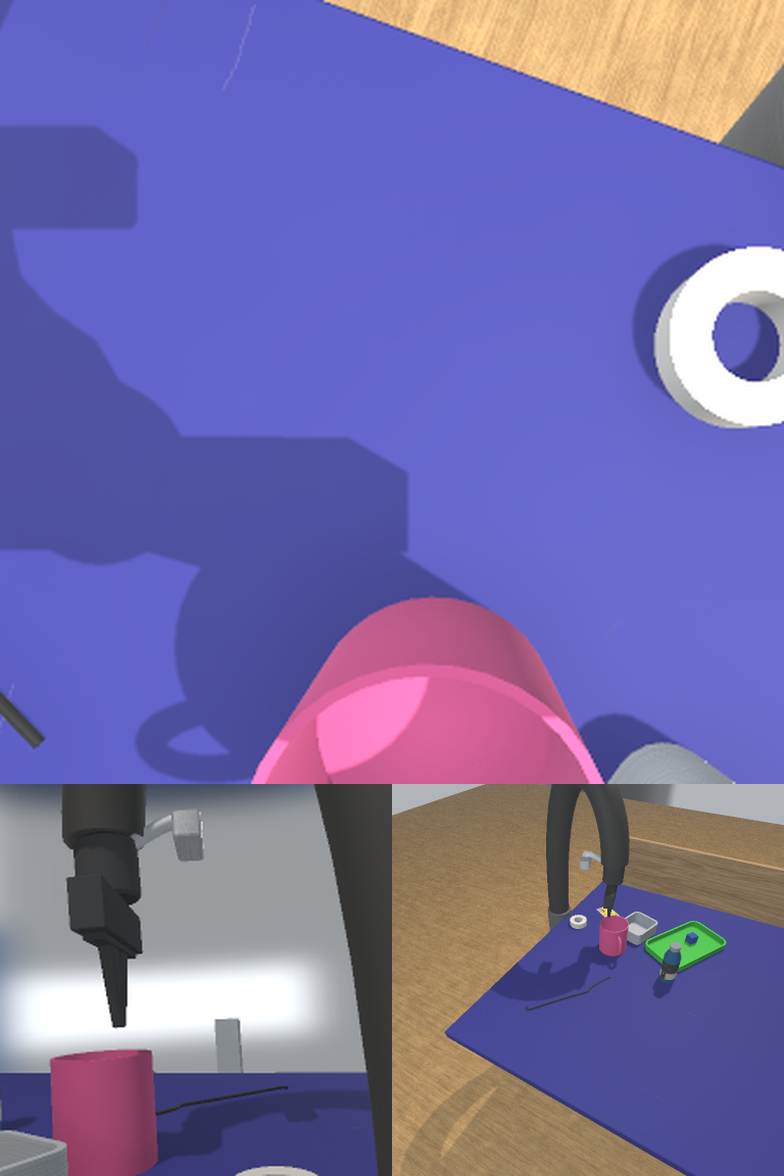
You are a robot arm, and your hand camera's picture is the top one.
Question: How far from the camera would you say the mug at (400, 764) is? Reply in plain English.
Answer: From the viewpoint of this photo, the mug at (400, 764) is 0.262 m away.

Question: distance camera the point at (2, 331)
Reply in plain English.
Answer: The depth at the point at (2, 331) is 0.294 m.

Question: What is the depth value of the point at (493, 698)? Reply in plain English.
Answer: The point at (493, 698) has a depth from the camera of 0.262 m.

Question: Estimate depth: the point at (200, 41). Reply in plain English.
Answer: The point at (200, 41) is at a depth of 0.301 m.

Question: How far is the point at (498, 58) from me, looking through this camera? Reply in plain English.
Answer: The point at (498, 58) lies at roughly 1.165 m from the camera.

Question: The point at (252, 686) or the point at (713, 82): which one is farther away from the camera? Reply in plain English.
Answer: Given the point at (252, 686) and the point at (713, 82), the farther one from the lens is the point at (713, 82).

